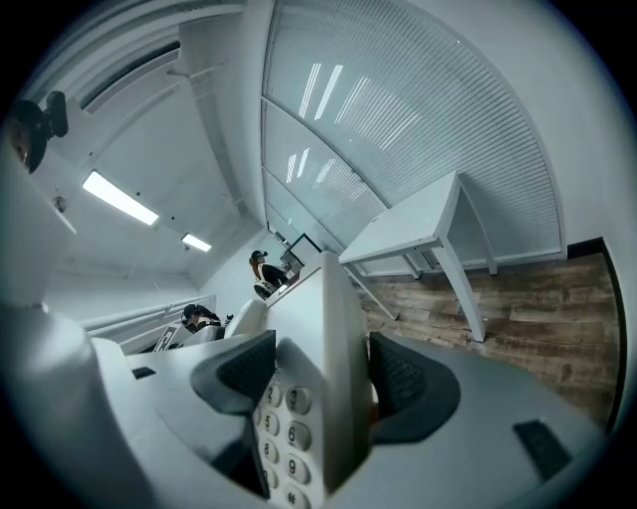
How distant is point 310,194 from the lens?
5.848 feet

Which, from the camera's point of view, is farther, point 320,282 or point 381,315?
point 381,315

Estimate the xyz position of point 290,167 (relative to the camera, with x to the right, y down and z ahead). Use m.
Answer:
(-0.364, -1.072, 1.640)

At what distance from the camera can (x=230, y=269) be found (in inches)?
175.58

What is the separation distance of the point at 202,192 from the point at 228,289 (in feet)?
9.995

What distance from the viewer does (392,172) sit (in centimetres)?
91.0

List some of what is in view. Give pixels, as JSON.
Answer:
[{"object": "keypad", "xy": [283, 414]}]

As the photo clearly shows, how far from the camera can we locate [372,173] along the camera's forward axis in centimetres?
102.6

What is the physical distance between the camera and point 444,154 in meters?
0.586

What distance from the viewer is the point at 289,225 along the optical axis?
3113 millimetres

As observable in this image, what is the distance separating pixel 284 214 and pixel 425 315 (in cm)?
273.5

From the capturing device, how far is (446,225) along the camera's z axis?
16.80 inches

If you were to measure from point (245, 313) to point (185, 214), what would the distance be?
12.697 feet

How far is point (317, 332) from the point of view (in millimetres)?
79

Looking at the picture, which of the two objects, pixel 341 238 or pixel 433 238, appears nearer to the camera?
pixel 433 238

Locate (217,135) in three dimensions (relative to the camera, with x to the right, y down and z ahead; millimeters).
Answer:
(-1785, -2099, 1885)

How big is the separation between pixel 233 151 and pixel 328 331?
331.0cm

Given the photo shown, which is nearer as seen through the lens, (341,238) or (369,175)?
(369,175)
